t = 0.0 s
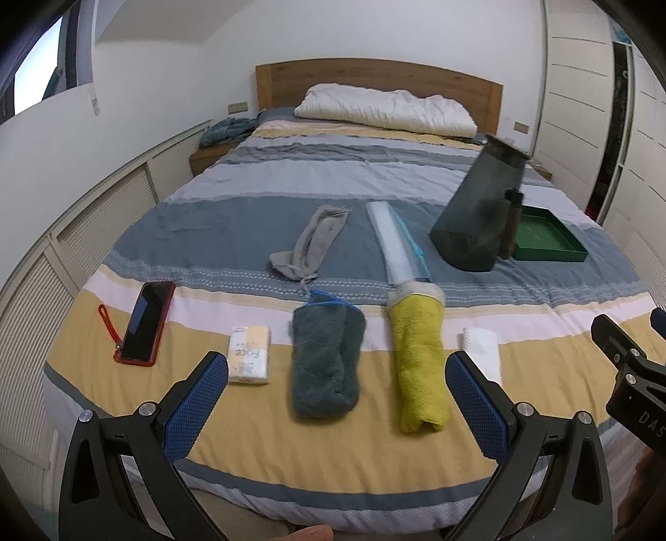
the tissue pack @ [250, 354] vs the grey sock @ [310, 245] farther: The grey sock
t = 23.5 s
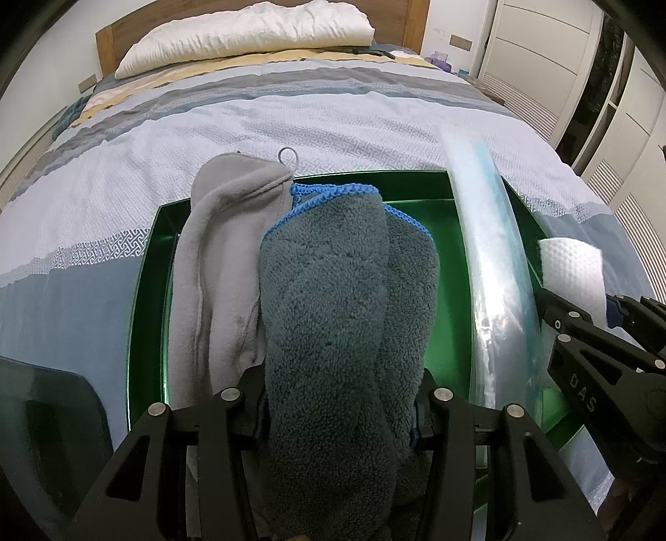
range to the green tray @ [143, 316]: 11.3 cm
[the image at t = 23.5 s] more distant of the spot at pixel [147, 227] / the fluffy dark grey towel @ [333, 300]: The spot at pixel [147, 227]
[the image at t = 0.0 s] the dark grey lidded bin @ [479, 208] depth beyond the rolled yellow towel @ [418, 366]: 8.2 cm
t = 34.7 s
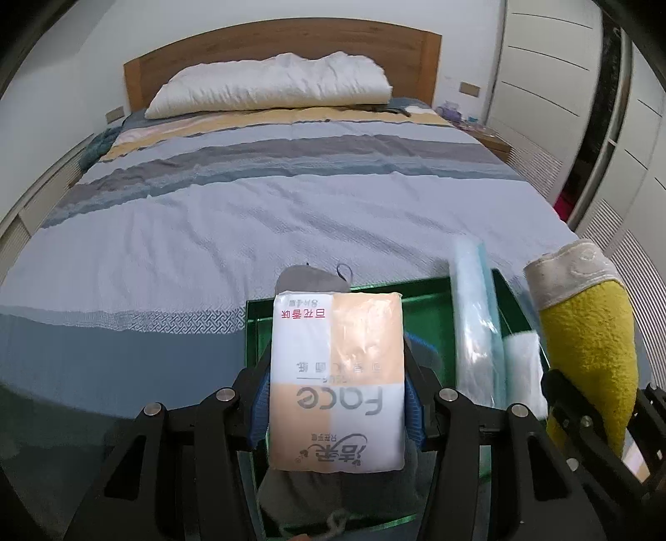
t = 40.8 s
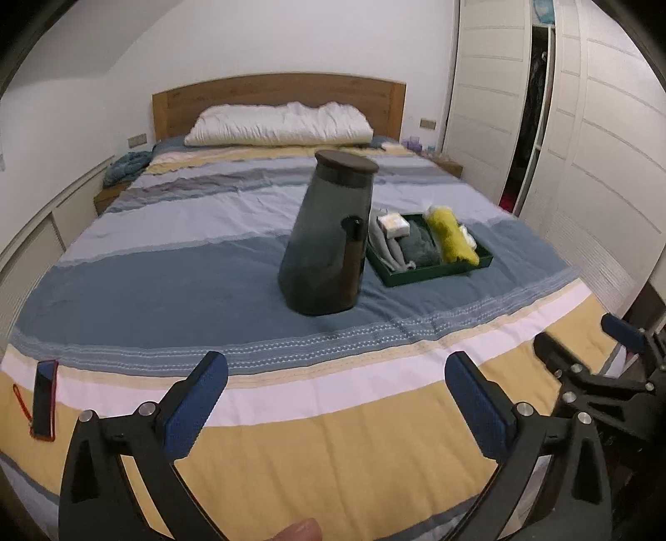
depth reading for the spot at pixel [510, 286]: 46.6 cm
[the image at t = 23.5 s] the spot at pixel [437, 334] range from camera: 13.7 cm
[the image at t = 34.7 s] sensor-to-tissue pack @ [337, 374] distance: 8.4 cm
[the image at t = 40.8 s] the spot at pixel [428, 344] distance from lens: 34.6 cm
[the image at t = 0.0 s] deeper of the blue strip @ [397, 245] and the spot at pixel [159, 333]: The blue strip @ [397, 245]
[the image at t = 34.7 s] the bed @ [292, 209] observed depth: 36.2 cm
